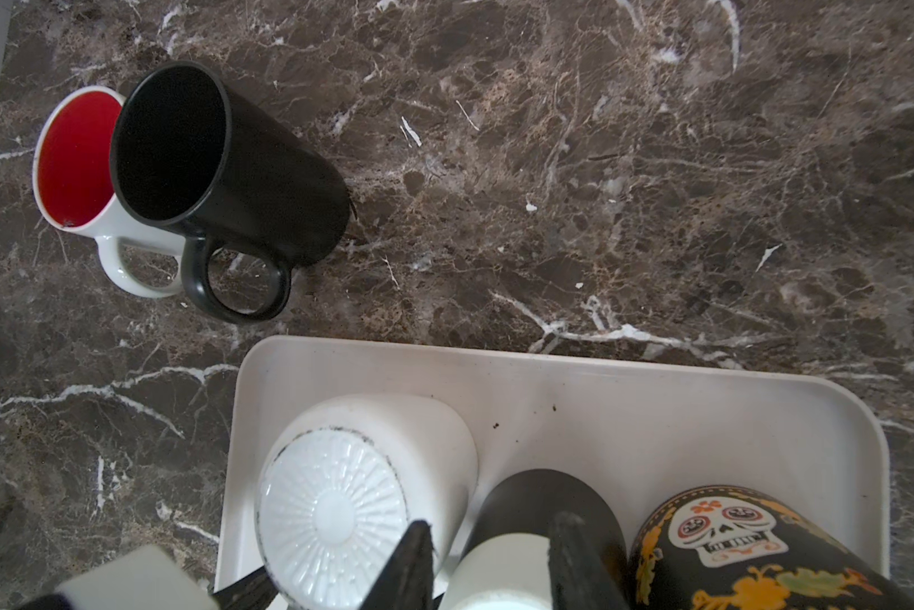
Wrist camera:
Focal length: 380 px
Assuming x increases rightward, does the white mug near (x=76, y=199) have a smaller x-coordinate than the image's centre pixel?
yes

To slide the black mug near (x=218, y=178) toward the white mug near (x=76, y=199), which way should I push it, right or left, from the camera's view?
left

If the black mug near (x=218, y=178) were pushed to the left in the image, would it end up nearer the photo's centre?
no

